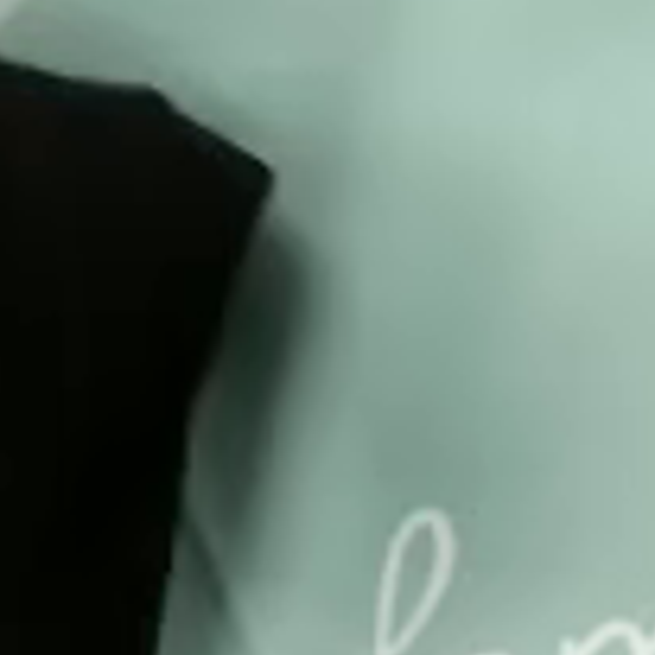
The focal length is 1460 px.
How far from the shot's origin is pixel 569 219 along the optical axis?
0.628 ft

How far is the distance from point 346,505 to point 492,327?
1.40 inches

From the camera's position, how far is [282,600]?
8.78 inches

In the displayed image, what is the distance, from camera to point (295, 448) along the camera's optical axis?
21.7cm

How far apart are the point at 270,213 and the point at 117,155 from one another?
2.3 cm

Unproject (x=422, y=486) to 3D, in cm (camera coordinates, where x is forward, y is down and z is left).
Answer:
(20.7, 2.2, -1.4)

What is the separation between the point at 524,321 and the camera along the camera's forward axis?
0.643 feet

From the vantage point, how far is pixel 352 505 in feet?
0.70

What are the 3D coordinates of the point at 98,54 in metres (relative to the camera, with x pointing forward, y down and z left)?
(0.220, -0.040, 0.034)

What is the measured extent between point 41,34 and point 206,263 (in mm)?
46

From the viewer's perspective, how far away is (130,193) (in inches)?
8.05

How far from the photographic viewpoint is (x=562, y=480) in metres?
0.20

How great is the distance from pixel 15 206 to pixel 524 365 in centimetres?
7.4

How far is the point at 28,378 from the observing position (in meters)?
0.21

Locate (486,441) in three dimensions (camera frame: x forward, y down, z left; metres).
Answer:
(0.201, 0.016, -0.022)

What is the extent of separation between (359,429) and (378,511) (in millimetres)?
12

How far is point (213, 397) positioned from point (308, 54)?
5.2 cm

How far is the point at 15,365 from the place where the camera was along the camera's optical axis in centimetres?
21.2
